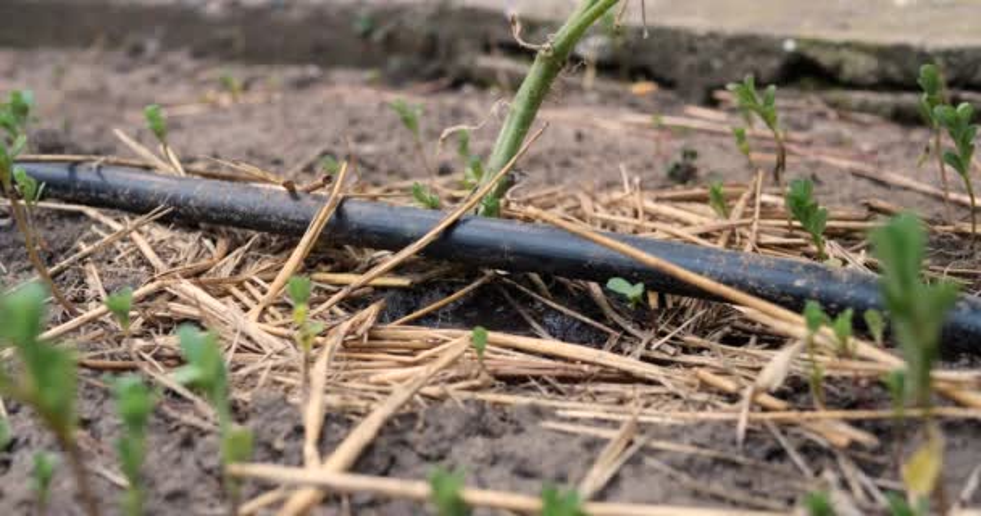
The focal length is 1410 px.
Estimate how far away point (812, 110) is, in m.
0.742
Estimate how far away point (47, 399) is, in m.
0.375
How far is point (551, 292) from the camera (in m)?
0.536
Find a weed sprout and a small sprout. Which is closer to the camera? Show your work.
Weed sprout: at (763, 115), depth ~ 55.3 cm
Small sprout: at (912, 300), depth ~ 36.7 cm
Depths: 36.7 < 55.3
Closer to the camera: small sprout
